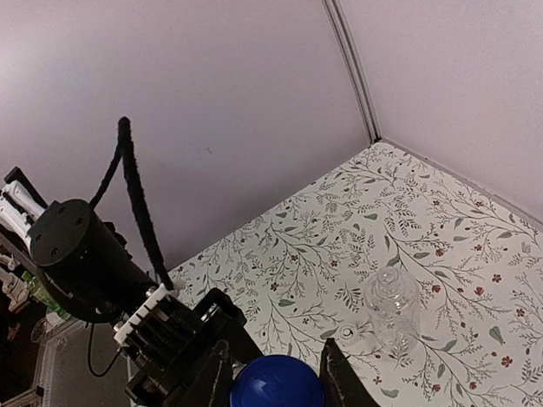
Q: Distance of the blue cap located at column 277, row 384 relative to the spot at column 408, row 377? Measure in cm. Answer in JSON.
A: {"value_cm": 37.8}
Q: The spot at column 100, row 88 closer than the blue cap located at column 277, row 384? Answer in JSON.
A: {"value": false}
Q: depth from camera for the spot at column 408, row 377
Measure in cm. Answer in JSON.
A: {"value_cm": 33.9}
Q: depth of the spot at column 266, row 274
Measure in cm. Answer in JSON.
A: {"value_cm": 60.5}
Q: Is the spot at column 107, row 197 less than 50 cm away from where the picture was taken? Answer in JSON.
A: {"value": false}
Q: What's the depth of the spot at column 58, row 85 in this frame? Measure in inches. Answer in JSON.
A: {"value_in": 19.3}
